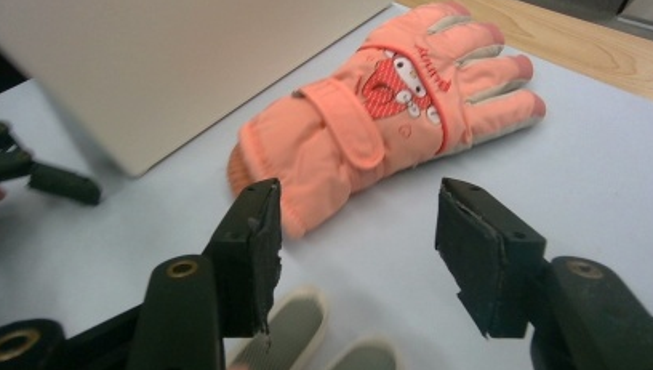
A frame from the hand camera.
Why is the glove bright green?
The glove isn't green; it's a peachy orange-pink.
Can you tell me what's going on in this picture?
A dark two-jawed gripper reaches over a white surface where a padded glove with a cartoon character on it is lying, with a pale panel behind and part of another dark device at the left.
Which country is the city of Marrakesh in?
Marrakesh is in Morocco.
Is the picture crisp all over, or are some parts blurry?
Some parts are blurry, such as the pale panel's corner and the objects at the bottom edge.
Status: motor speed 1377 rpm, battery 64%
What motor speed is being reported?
1377 rpm
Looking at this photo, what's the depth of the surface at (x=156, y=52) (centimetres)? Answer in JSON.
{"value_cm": 22}
